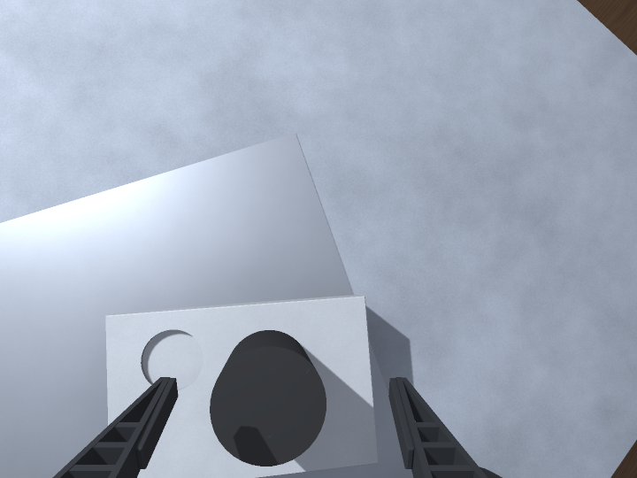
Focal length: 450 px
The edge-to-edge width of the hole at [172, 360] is 1.1 inches.
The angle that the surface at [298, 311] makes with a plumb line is 90°.
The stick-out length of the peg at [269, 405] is 2.4 inches.
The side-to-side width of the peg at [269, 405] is 1.6 inches.
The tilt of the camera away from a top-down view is 9°.
